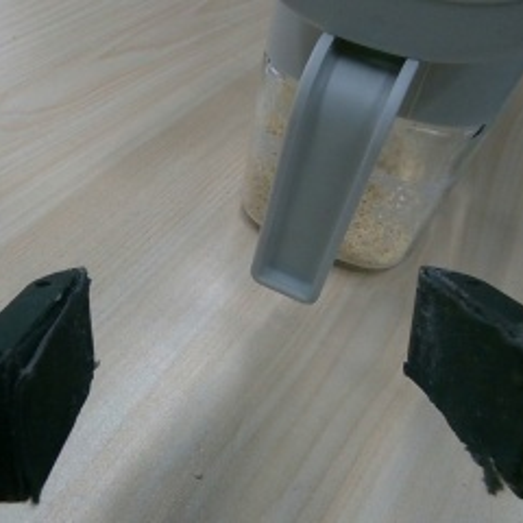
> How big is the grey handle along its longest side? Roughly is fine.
3 inches, roughly.
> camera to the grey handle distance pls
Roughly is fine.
Approximately 4 inches.
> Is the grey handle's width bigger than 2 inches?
nope
